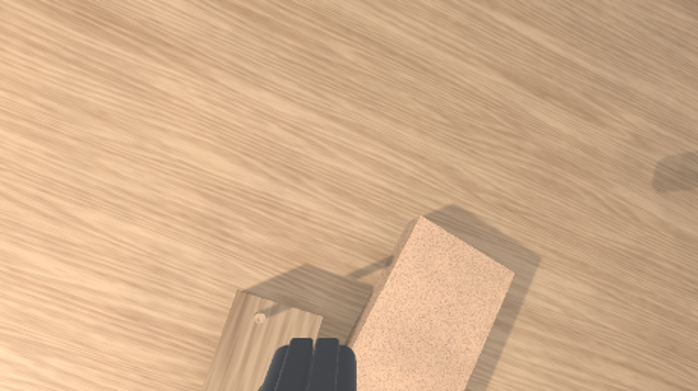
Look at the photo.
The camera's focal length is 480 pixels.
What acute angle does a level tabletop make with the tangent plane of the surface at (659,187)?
~0 deg.
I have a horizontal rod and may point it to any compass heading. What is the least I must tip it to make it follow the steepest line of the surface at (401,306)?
~0 deg.
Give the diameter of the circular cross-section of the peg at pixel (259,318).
~0.6 cm.
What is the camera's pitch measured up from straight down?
~18 deg.
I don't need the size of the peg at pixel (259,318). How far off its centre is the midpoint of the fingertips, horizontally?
~1.8 cm.
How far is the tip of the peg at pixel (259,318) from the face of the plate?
~5.1 cm.
